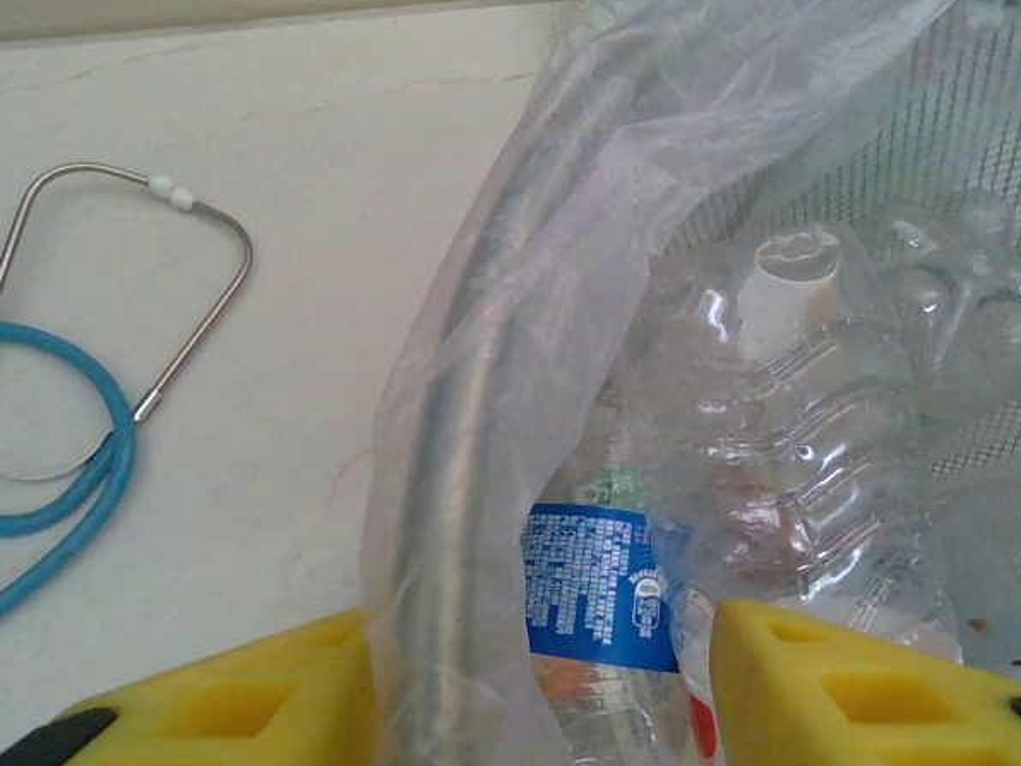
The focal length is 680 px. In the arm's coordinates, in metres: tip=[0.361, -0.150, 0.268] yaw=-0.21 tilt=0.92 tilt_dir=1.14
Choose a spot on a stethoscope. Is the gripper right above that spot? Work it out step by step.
Stethoscope: pixel (105, 472)
Going straight down, the gripper lands at: (411, 681)
Gap right in the image ≈ -0.146 m
Gap up in the image ≈ 0.086 m
Image right, in the arm's axes = (cos(yaw), sin(yaw)) = (cos(-0.21), sin(-0.21)) = (0.978, -0.208)
Image up, in the arm's axes = (-sin(yaw), cos(yaw)) = (0.208, 0.978)
Move = gap right · image right + gap up · image up = -0.146 · (0.978, -0.208) + 0.086 · (0.208, 0.978) = (-0.125, 0.114) m
Goal = tip + move = (0.361, -0.150) + (-0.125, 0.114) = (0.236, -0.036) m
Distance to move = √((-0.125)² + 0.114²) = 0.169 m
Lined up (within 0.02 m)? 0.169 ≥ 0.02, so no
